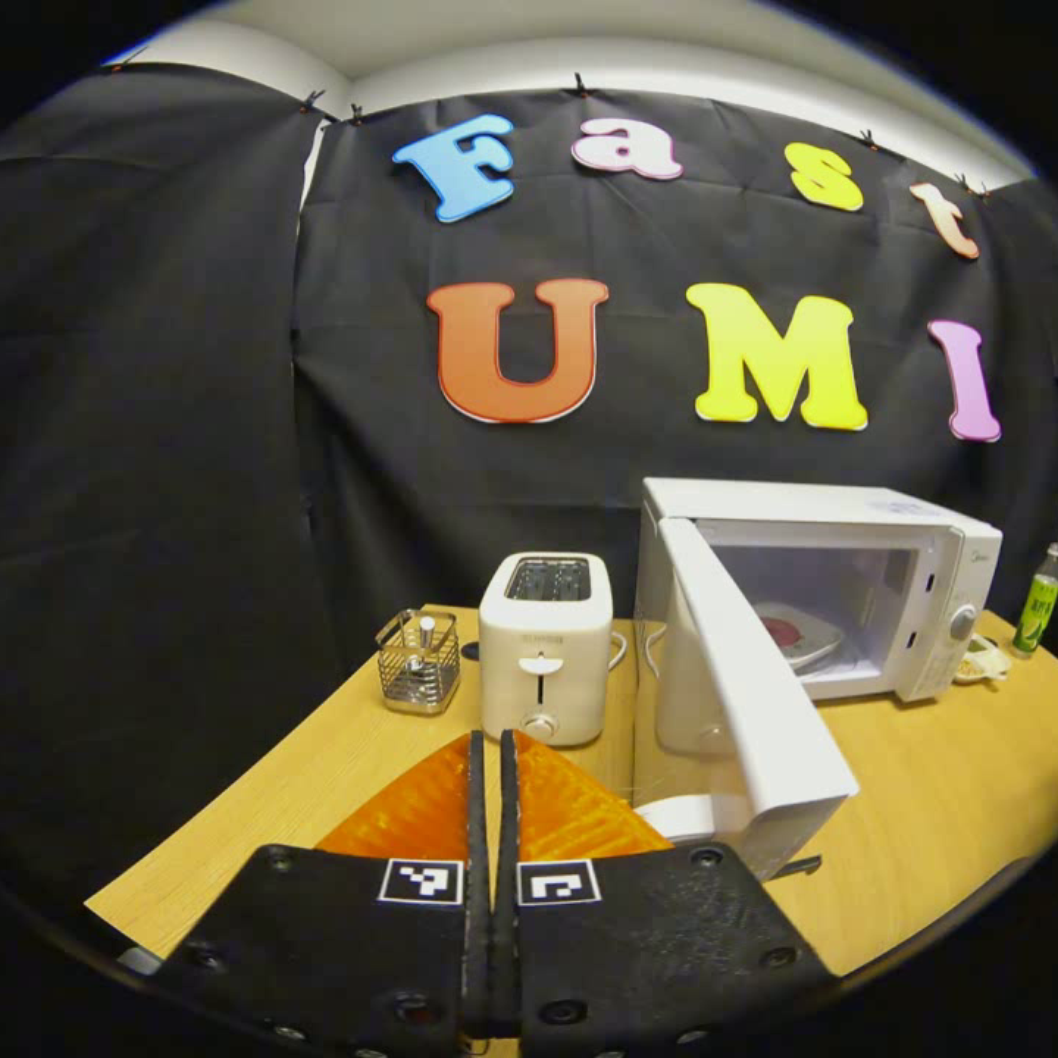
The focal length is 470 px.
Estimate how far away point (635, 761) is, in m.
0.372
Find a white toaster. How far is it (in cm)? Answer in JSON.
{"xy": [547, 612], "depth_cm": 40.4}
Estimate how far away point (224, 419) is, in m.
0.640
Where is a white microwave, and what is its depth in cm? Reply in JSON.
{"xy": [808, 582], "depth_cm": 53.8}
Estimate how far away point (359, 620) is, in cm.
84.7
